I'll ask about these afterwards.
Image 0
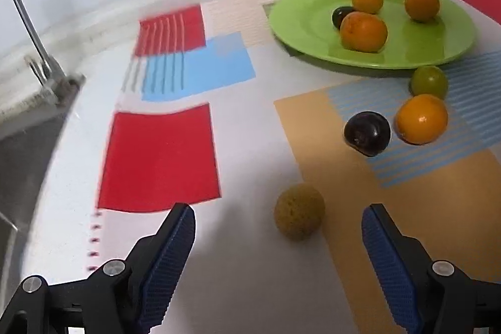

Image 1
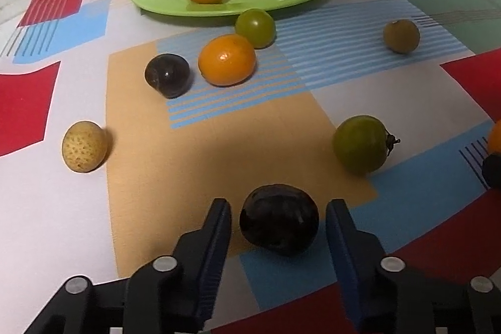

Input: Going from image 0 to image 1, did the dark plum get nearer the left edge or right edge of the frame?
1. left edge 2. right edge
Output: 1
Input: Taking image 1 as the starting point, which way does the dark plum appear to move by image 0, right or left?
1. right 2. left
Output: 1
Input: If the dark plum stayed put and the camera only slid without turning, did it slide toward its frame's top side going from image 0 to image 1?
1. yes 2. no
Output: 1
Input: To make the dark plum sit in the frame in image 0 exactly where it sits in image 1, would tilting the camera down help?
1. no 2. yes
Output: 1
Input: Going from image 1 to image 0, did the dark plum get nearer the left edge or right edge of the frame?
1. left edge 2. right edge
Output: 2
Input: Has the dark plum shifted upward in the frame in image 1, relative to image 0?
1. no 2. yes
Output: 1
